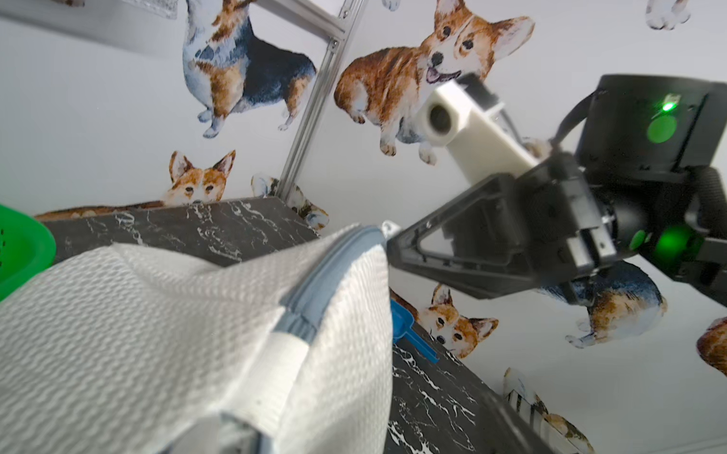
Tell me the distance from the camera to the surface at (255, 99). Report lengths in cm. -> Looks like 69.4 centimeters.
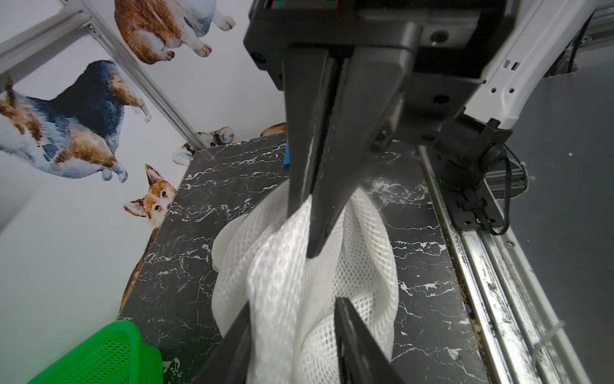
Tell me the distance from the camera to the surface at (314, 199). Report lengths in cm. -> Looks like 9.0 centimeters.
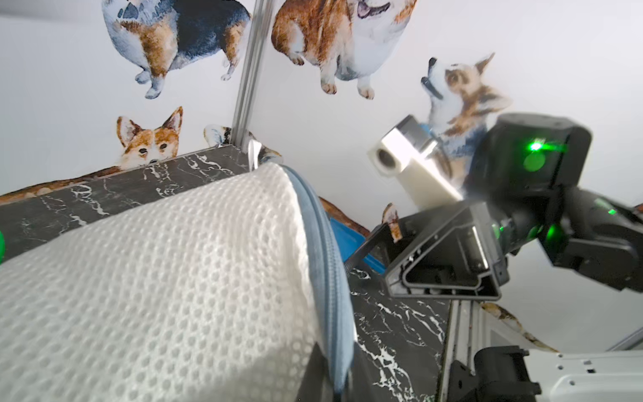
Tell me the distance from the camera to the surface at (429, 230). Report lengths in cm. -> Looks like 21.9 centimeters.
